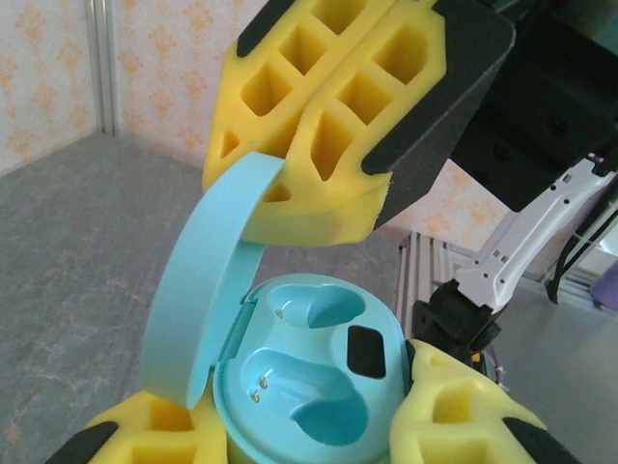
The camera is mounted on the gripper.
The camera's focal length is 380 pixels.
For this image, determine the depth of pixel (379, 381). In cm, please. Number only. 7.5
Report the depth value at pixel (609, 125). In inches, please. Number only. 3.5
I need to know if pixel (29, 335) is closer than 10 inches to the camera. No.
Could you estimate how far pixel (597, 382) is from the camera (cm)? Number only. 60.8
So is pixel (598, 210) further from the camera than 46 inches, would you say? No.
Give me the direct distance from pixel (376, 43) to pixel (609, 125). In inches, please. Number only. 2.3
